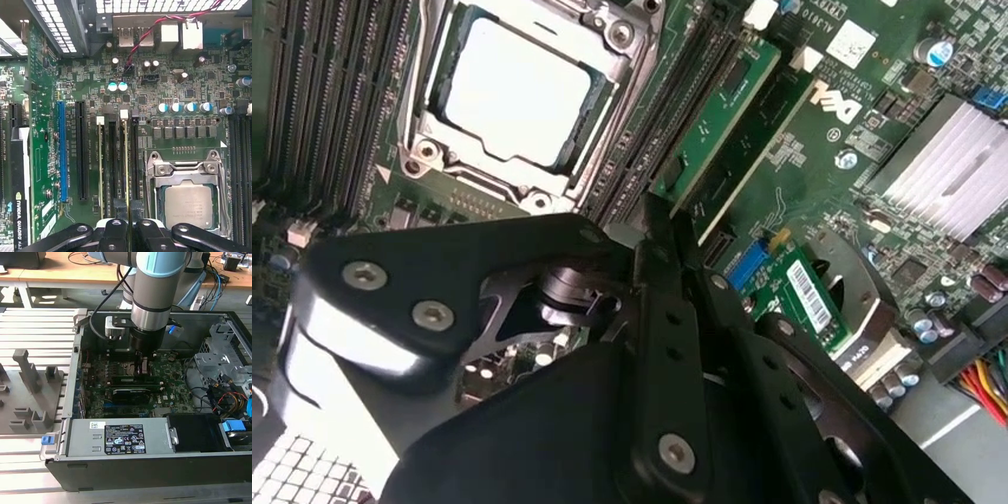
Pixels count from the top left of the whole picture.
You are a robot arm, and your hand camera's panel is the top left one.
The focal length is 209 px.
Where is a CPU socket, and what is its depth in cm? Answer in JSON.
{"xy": [188, 202], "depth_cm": 19.0}
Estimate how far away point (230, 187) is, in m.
0.196
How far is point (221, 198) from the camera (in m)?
0.193
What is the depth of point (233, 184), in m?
0.196
